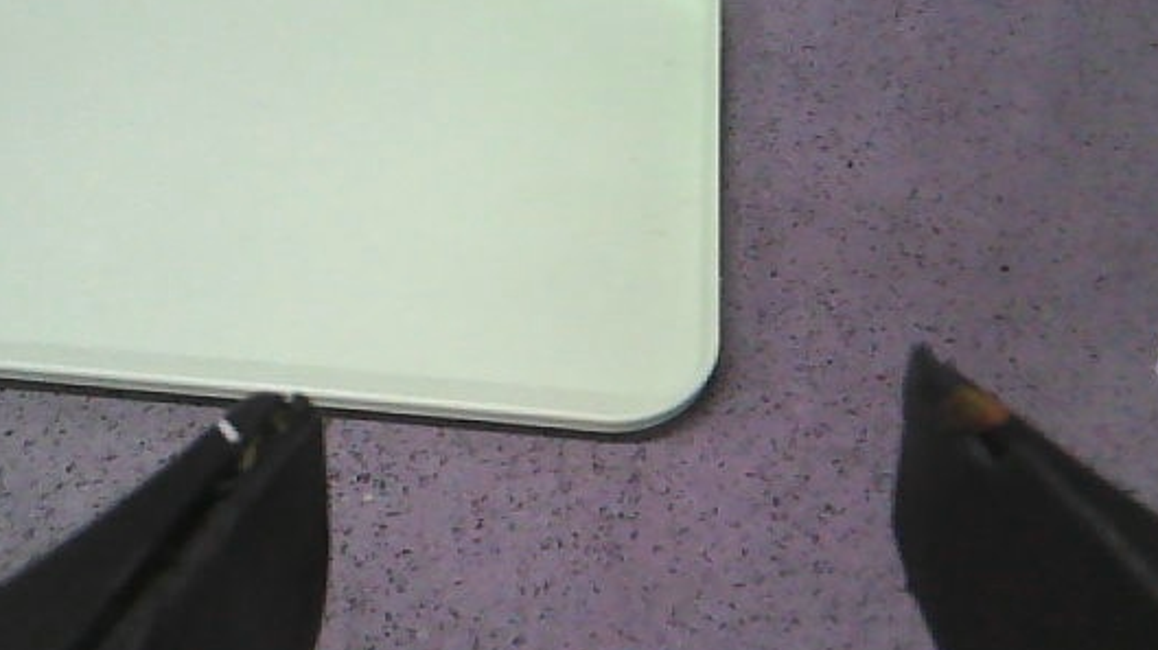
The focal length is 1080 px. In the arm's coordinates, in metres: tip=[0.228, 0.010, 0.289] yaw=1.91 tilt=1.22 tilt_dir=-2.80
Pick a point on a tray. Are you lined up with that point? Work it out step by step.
Tray: at (206, 158)
Spot straight below the gripper: below the image
Offset right in the image ≈ -0.150 m
Offset up in the image ≈ 0.247 m
Image right, in the arm's axes = (cos(yaw), sin(yaw)) = (cos(1.91), sin(1.91)) = (-0.333, 0.943)
Image up, in the arm's axes = (-sin(yaw), cos(yaw)) = (-0.943, -0.333)
Move = offset right · image right + offset up · image up = -0.150 · (-0.333, 0.943) + 0.247 · (-0.943, -0.333) = (-0.183, -0.224) m
Target = tip + move = (0.228, 0.010) + (-0.183, -0.224) = (0.045, -0.214) m
Length of the move = √((-0.183)² + (-0.224)²) = 0.289 m
Lined up (within 0.02 m)? 0.289 ≥ 0.02, so no
